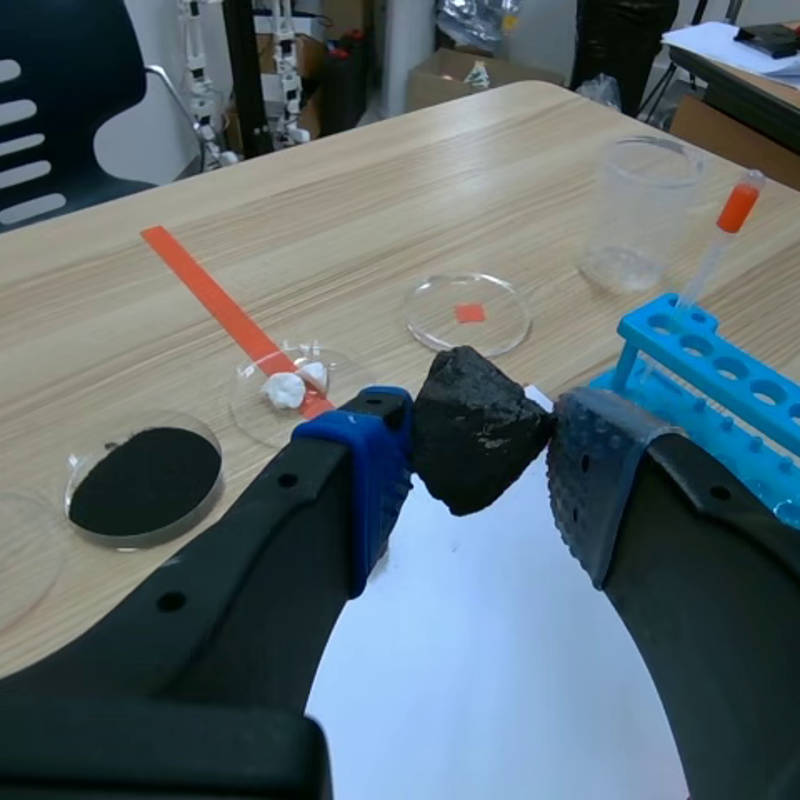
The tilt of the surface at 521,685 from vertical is 89 degrees.
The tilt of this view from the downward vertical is 45 degrees.
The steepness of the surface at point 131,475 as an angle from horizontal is 3 degrees.
